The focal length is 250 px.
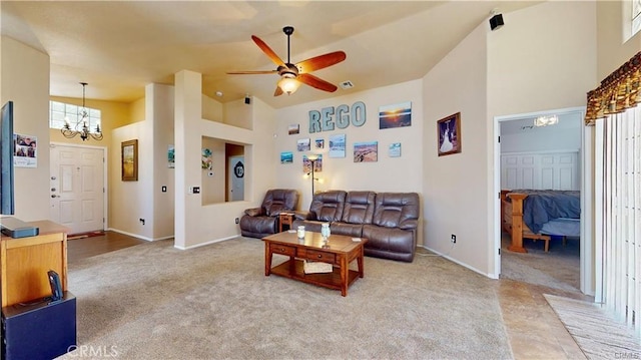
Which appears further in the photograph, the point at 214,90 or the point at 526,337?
the point at 214,90

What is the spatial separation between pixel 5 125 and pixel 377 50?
4.15 metres

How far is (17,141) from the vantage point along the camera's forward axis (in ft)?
10.4

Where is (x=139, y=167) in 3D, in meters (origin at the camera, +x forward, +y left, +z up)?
(5.53, 4.02, 0.27)

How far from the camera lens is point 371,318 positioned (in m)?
2.24

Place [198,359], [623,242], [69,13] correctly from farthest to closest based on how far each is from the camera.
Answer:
[69,13] > [623,242] > [198,359]

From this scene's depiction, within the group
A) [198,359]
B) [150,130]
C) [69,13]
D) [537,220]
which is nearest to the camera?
[198,359]

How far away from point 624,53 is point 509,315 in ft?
8.48

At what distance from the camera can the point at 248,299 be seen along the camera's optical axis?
8.53ft

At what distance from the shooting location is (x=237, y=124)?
616 centimetres

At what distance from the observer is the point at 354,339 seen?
76.9 inches

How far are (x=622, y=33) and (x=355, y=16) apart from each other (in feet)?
8.51

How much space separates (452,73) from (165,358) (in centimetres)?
468

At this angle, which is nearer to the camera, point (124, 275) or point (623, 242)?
point (623, 242)

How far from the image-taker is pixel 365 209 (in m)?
4.71

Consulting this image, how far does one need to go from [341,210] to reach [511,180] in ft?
17.4

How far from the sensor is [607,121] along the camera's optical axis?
2.39 meters

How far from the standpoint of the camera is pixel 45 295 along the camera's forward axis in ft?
6.28

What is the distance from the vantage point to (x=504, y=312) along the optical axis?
2.36 metres

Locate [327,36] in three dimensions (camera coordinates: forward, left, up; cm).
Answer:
(360, -9, 207)

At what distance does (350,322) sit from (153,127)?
5.31 m

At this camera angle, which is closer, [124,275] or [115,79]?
[124,275]

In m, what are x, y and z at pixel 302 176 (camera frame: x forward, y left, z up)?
(6.06, 0.43, 0.07)
